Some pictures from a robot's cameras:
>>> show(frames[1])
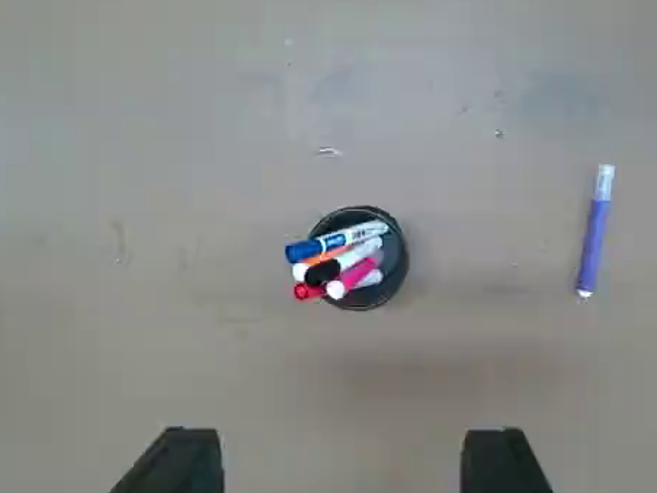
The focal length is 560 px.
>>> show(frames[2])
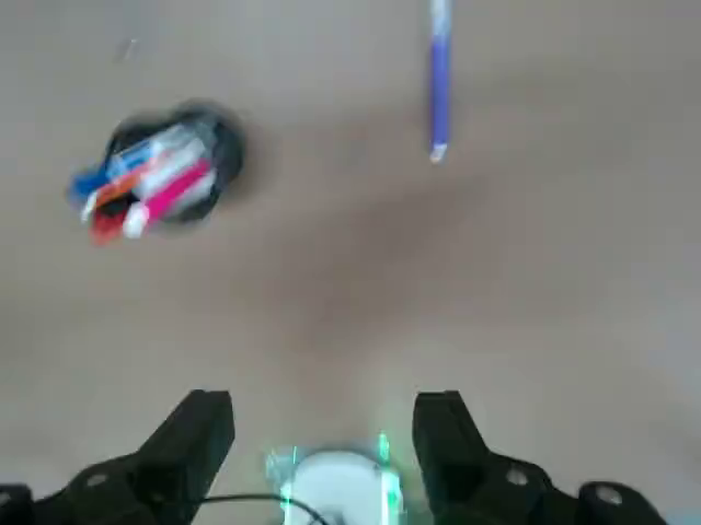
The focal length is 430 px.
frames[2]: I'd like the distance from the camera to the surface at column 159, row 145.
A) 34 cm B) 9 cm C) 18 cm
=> A
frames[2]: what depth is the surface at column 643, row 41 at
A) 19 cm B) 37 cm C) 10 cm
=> B
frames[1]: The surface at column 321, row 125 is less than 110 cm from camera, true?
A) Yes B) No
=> A
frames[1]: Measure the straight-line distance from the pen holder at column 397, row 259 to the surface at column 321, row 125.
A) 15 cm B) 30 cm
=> A
